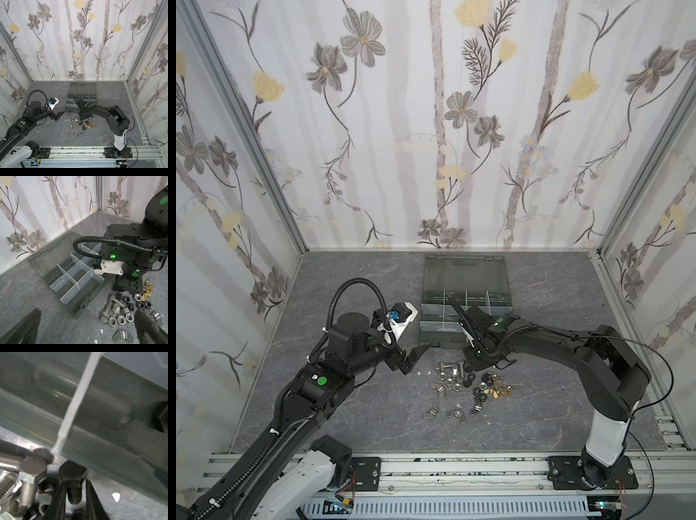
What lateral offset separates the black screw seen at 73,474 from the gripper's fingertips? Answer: Left 0.1 cm.
